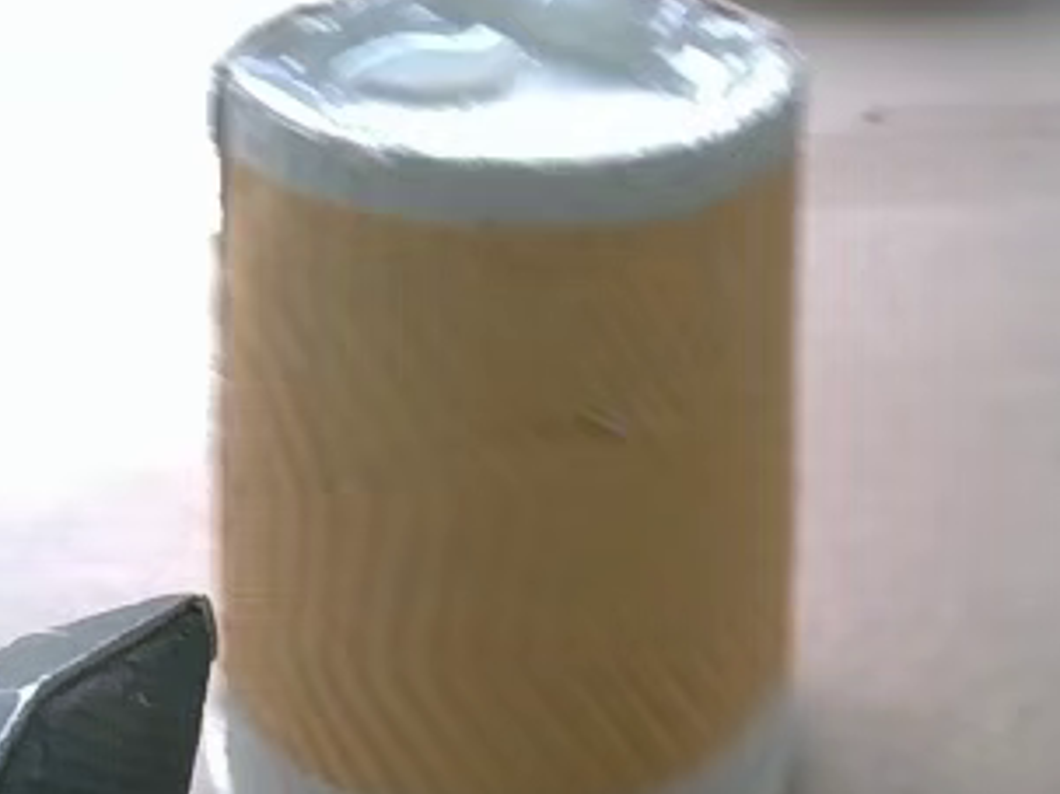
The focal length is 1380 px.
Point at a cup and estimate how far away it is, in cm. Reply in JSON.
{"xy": [498, 445], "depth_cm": 12.3}
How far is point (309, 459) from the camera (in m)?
0.128
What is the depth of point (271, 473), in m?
0.132
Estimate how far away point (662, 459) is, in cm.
12.9
